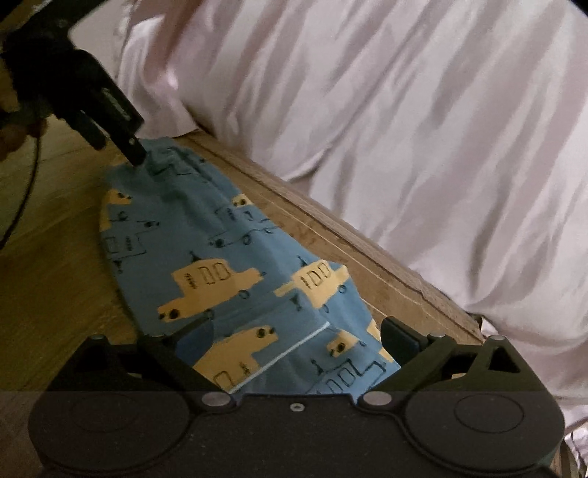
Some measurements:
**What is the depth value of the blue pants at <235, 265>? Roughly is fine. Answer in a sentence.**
The camera sees the blue pants at <235, 265> at a depth of 23 centimetres.

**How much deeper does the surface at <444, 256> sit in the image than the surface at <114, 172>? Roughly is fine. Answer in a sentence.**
The front-to-back separation from the surface at <114, 172> back to the surface at <444, 256> is 19 centimetres.

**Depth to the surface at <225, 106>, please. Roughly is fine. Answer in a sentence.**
The picture puts the surface at <225, 106> at a depth of 40 centimetres.

